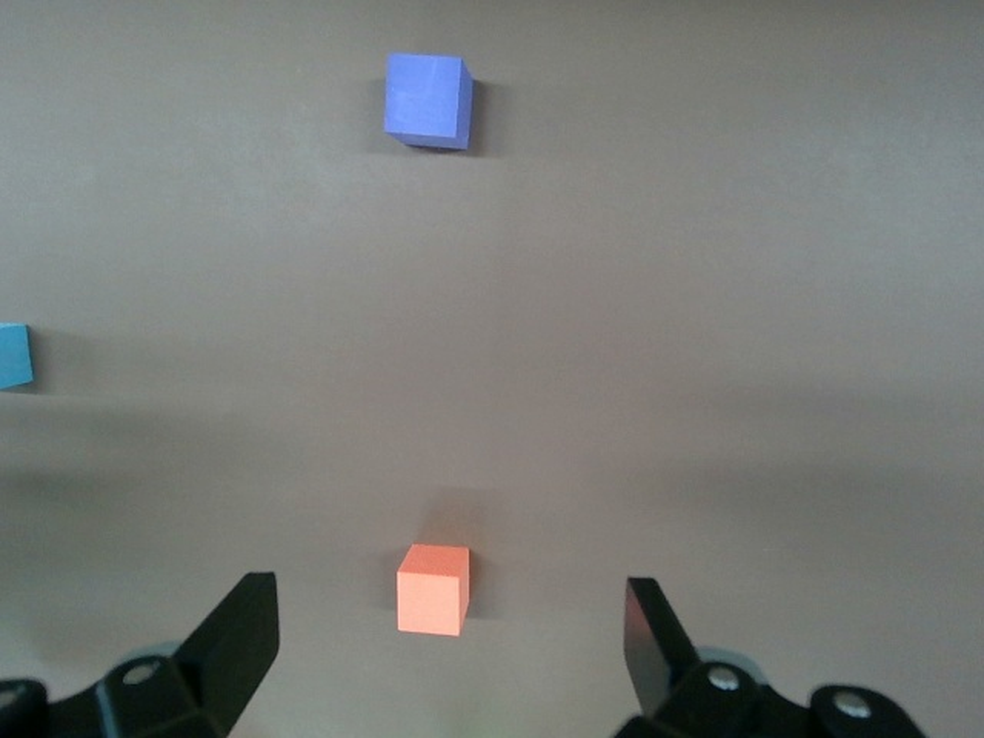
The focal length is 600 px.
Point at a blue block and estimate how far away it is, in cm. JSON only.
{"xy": [13, 355], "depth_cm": 60.2}
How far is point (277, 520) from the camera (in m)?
0.633
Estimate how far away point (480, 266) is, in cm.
55.5
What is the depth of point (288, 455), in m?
0.617
